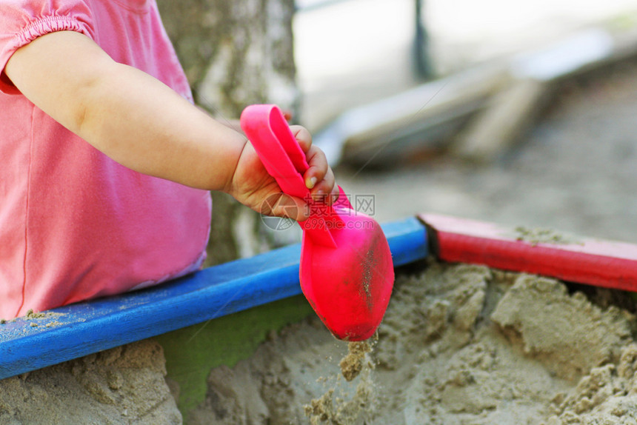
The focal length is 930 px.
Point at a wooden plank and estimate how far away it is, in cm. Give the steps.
Location: (501, 121)
Opposite edges: (461, 157), (544, 81)
Size in the image = √((544 − 461)² + (157 − 81)²) = 113 px
True size ≈ 29.4 cm
Depth = focal length × true size ÷ size in the image = 930 × 29.4 ÷ 113 = 242.0 cm
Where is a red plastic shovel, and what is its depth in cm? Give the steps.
Location: (327, 236)
Opposite edges: (258, 105), (374, 329)
Size in the image = √((374 − 258)² + (329 − 105)²) = 252 px
True size ≈ 20.2 cm
Depth = focal length × true size ÷ size in the image = 930 × 20.2 ÷ 252 = 74.5 cm
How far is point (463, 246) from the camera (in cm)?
96.4
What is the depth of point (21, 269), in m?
0.823
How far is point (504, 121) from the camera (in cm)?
241.3
